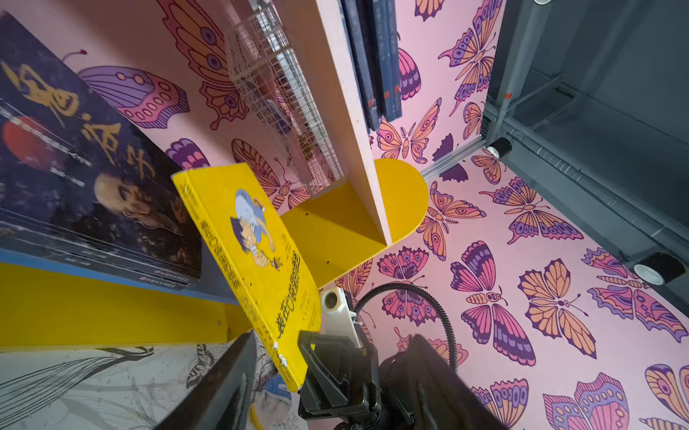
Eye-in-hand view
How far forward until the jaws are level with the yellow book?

0.141 meters

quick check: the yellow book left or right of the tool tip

Left

